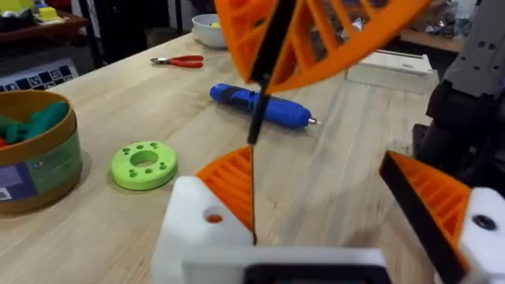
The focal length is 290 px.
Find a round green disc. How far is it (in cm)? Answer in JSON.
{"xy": [127, 169], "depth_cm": 38.1}
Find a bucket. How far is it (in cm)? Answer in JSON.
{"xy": [47, 161], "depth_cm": 31.8}
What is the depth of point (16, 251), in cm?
30.0
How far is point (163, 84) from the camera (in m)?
0.642
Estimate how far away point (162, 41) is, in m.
2.360
